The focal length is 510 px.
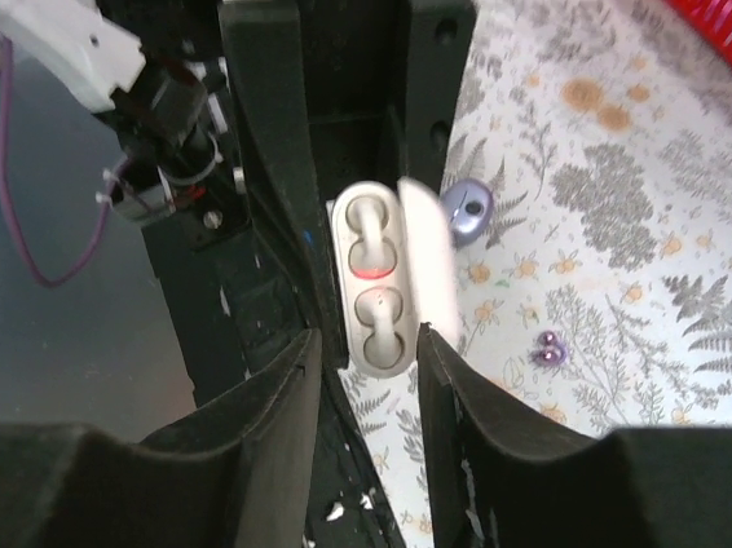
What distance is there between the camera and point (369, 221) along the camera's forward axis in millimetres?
166

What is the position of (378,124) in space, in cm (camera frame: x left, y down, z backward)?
(-0.5, -5.8, -19.6)

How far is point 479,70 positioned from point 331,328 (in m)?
0.455

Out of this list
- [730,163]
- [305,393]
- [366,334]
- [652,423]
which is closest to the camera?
[305,393]

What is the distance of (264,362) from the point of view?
1.554 feet

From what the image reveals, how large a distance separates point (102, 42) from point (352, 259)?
13.43 inches

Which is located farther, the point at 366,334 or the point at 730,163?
the point at 730,163

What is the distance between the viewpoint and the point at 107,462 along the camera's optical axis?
0.037 m

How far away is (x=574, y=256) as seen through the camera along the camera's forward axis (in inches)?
18.14

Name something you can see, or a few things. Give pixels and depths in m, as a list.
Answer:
- tiny shiny purple earbud (549,348): 0.437 m

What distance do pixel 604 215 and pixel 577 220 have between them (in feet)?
0.083

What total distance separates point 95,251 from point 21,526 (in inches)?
22.70

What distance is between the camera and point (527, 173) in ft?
1.622

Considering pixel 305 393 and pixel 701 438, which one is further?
pixel 305 393

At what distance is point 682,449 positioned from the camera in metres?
0.033

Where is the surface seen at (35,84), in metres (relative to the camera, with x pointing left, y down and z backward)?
(0.415, -0.238, -0.638)

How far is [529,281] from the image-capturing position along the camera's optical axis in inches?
18.09

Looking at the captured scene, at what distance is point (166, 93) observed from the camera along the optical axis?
0.427 metres
